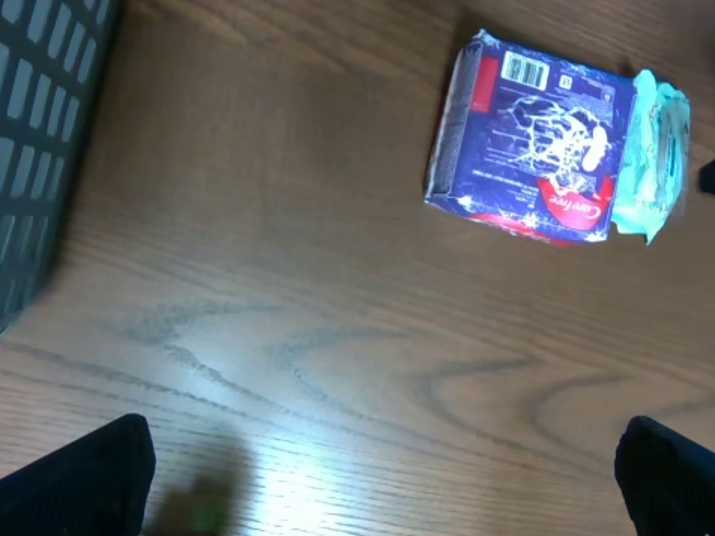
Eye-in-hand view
Does the green packet lie left or right of the jaws?
Answer: right
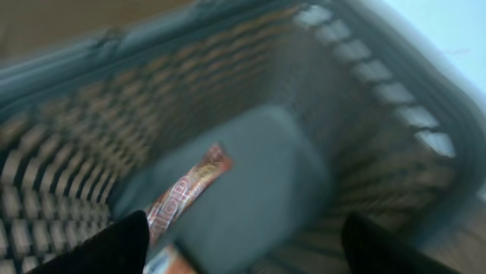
Does the red snack packet @ (171, 204) lie left or right of the jaws?
Answer: left
